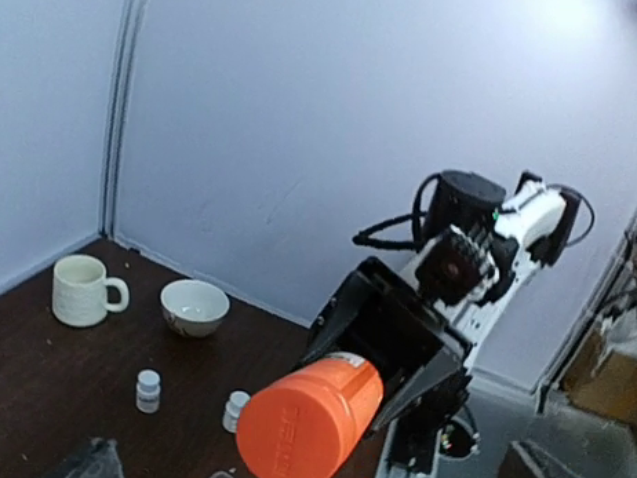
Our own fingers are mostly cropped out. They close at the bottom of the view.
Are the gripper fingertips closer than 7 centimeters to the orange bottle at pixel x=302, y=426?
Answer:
no
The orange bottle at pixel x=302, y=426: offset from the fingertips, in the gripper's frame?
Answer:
left by 0.4 centimeters / down by 6.7 centimeters / forward by 7.6 centimeters
